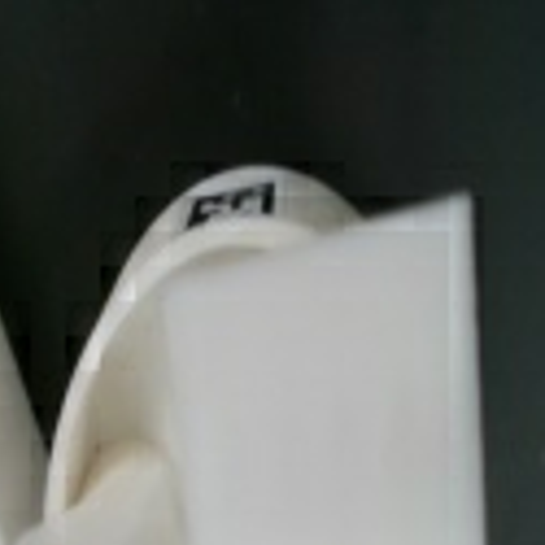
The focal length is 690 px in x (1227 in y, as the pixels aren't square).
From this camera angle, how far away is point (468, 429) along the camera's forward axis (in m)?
0.083

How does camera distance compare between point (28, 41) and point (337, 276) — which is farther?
point (28, 41)

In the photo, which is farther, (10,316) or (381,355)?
(10,316)

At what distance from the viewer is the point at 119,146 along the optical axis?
174 mm

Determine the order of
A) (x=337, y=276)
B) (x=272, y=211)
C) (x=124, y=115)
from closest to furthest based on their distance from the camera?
(x=337, y=276) → (x=272, y=211) → (x=124, y=115)

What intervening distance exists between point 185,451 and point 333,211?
0.089 m

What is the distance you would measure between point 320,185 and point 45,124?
0.070 meters

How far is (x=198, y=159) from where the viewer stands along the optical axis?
0.571ft

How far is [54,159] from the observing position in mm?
176

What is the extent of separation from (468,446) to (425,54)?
9.6 centimetres

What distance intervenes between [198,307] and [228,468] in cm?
1.2

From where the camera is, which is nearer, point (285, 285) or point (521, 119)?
point (285, 285)

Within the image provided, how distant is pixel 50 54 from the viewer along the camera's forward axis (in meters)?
0.172

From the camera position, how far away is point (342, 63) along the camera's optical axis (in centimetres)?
16.9

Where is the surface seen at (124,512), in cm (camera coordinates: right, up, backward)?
(-3.2, -2.9, -14.5)

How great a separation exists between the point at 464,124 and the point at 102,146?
0.295ft

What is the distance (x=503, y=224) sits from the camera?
0.569 ft

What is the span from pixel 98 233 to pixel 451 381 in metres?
0.118

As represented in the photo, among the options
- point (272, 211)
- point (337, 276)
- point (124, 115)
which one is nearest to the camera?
point (337, 276)

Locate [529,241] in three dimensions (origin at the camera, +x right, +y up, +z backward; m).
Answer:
(0.064, 0.004, -0.174)

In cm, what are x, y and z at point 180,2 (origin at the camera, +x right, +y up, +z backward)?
(-2.2, 3.7, -16.9)

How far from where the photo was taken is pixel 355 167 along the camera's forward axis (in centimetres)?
17.3

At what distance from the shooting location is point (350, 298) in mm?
80
